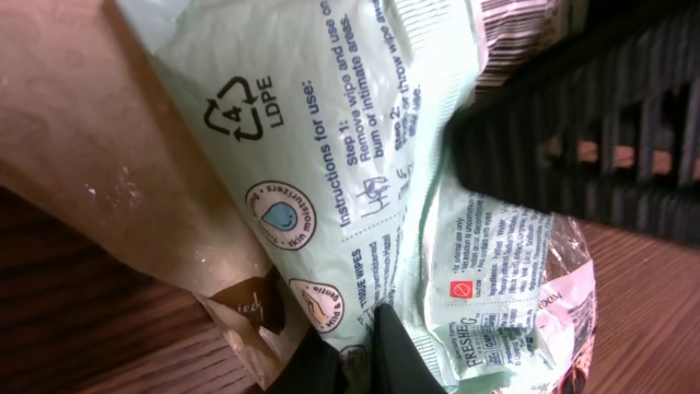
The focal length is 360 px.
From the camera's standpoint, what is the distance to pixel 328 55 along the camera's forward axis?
0.214ft

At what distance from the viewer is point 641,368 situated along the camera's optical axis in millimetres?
225

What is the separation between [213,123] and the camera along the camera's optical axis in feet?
0.219

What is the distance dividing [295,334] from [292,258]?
34 mm

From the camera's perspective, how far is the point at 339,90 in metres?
0.066

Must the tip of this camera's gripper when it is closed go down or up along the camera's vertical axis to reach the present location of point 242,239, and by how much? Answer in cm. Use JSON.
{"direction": "up", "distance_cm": 2.3}

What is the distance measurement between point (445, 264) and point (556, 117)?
48 millimetres

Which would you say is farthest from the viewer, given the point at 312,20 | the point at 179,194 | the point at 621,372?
the point at 621,372

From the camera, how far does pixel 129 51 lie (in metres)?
0.076

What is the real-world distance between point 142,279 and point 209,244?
2.0cm

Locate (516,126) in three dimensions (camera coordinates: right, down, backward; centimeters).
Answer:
(4.0, -1.7, -8.5)

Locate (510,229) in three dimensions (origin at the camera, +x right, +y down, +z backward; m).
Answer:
(0.048, 0.009, -0.106)

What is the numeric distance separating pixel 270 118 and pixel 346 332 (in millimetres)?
47

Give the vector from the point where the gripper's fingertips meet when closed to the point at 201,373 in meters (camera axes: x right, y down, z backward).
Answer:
(-0.042, 0.017, -0.006)

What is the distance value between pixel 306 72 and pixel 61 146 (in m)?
0.057

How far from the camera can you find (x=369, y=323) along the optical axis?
80 mm

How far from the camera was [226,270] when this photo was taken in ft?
0.305

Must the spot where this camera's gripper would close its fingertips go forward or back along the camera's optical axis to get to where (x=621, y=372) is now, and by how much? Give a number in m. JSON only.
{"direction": "forward", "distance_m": 0.119}

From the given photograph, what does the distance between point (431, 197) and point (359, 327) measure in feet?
0.131

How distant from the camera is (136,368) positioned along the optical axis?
93 millimetres

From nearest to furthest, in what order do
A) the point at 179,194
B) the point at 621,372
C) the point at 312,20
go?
1. the point at 312,20
2. the point at 179,194
3. the point at 621,372

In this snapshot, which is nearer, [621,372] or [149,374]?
[149,374]

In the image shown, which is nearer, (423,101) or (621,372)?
(423,101)

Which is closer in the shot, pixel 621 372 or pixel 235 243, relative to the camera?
pixel 235 243

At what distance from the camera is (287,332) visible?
9.6 centimetres

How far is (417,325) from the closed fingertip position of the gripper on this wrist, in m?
0.022

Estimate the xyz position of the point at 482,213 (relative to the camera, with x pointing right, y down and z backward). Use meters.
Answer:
(0.038, 0.005, -0.103)
